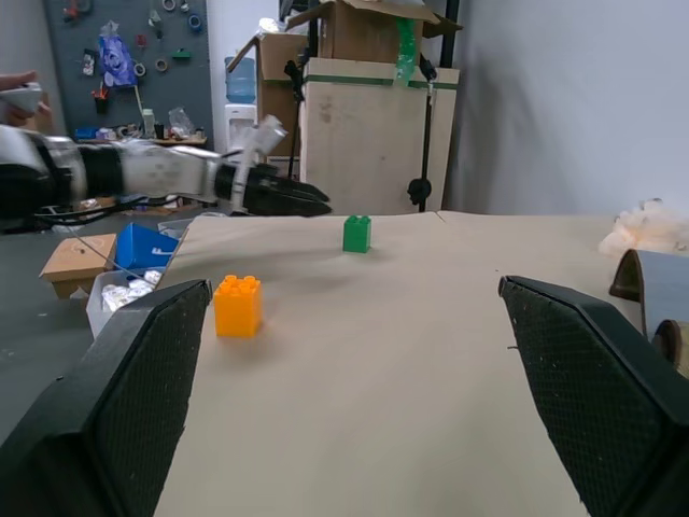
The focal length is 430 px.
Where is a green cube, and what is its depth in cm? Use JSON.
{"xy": [357, 226], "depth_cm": 53.7}
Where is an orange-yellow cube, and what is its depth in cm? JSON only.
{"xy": [238, 301], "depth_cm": 33.2}
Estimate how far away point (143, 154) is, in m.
0.432
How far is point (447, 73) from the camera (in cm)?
110.2
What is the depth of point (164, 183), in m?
0.445
